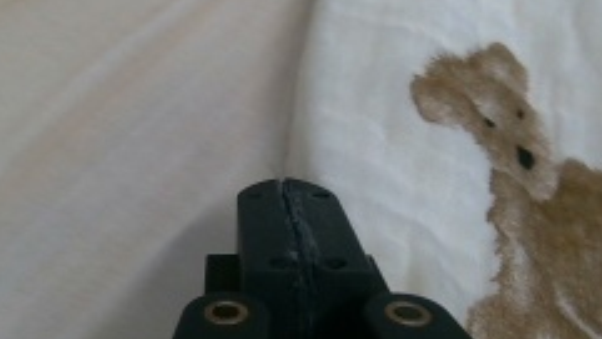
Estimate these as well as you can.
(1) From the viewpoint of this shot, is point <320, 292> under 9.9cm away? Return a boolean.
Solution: true
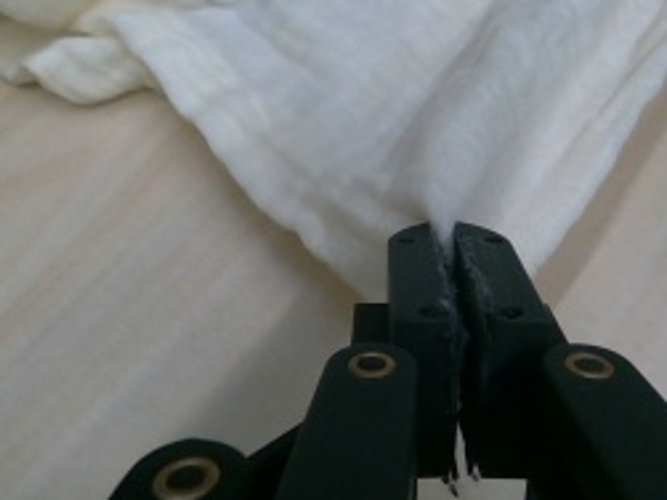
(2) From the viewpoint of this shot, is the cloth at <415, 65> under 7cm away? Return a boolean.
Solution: false
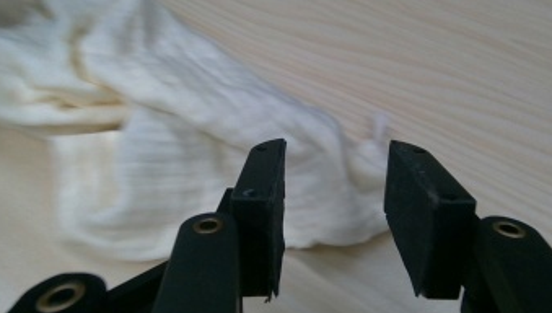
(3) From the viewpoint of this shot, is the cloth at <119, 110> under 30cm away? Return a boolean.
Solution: true
